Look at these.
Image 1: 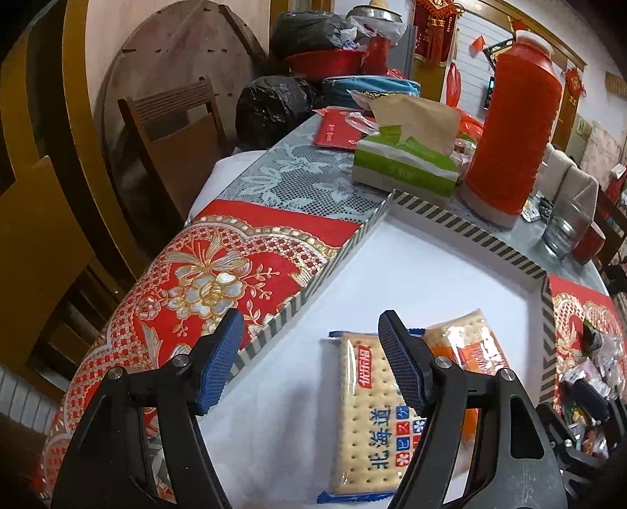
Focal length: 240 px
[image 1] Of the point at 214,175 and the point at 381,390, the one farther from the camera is the point at 214,175.
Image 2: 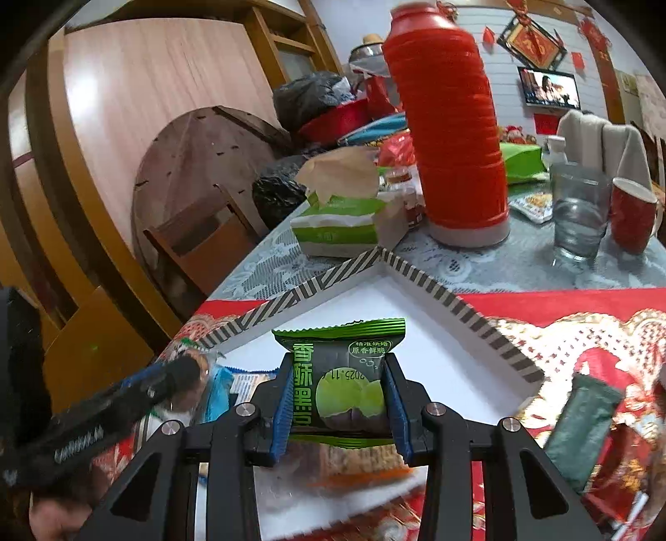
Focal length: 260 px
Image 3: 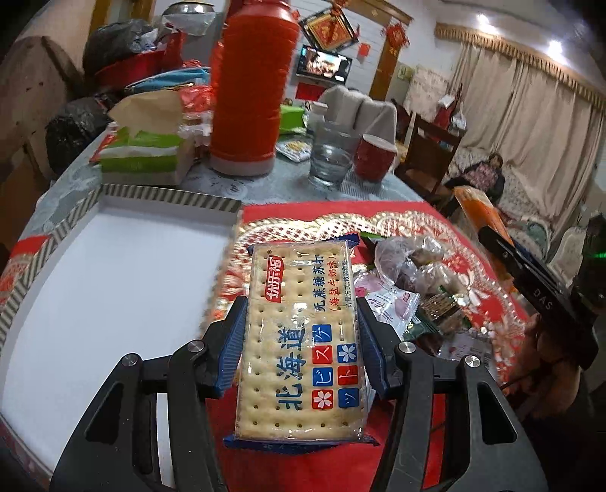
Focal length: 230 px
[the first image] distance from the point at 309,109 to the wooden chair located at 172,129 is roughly 54.2 centimeters
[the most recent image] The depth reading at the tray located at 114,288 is 17.6 centimeters.
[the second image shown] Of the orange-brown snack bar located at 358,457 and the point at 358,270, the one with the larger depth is the point at 358,270.
